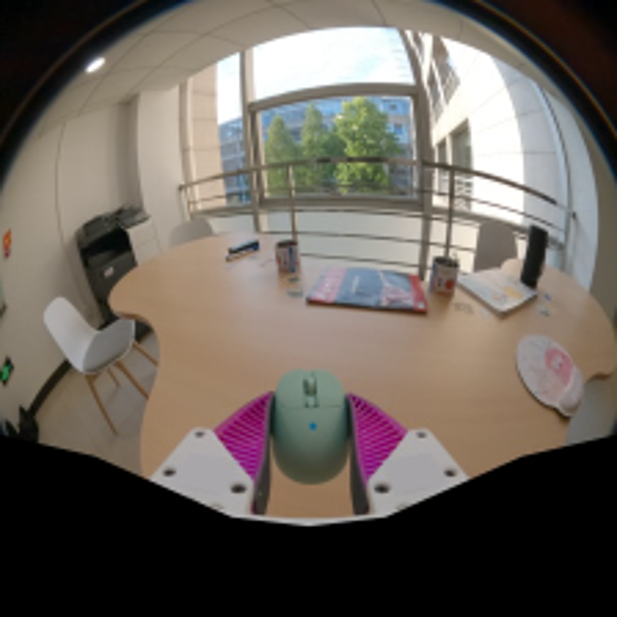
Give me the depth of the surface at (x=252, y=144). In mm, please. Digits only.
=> 1790
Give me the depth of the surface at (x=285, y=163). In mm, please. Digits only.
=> 1777
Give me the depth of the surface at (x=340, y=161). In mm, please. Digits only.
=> 1611
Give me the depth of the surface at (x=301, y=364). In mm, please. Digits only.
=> 394
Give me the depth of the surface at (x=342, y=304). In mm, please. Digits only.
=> 539
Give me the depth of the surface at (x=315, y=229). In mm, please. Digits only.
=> 2017
